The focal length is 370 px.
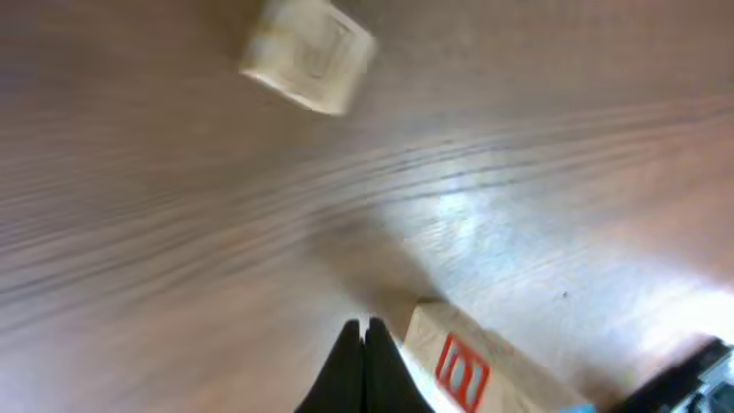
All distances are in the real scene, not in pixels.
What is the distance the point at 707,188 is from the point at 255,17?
0.423 metres

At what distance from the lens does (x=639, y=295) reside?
34.8 centimetres

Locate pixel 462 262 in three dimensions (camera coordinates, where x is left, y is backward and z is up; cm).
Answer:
(-5.7, -22.3, -3.3)

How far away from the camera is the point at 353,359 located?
2.88 inches

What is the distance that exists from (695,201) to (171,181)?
1.421 ft

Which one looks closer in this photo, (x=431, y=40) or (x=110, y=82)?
(x=110, y=82)

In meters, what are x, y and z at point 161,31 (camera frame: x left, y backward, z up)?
(0.069, -0.124, 0.059)

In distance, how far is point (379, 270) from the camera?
0.196 metres

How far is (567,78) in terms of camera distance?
0.219 metres

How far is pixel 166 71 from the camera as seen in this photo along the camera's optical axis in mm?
128

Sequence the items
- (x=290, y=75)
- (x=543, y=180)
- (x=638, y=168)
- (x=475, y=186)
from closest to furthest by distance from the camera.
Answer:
(x=290, y=75) < (x=475, y=186) < (x=543, y=180) < (x=638, y=168)

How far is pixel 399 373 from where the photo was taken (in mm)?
68

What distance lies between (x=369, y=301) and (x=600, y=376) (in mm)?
304

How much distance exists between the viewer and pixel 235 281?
0.161m

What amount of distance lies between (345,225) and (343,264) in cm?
2.0

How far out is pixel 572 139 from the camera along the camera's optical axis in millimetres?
237

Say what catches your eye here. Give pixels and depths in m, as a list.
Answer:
- blurred pale block (307, 55): 0.119 m

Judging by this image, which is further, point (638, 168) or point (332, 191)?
point (638, 168)
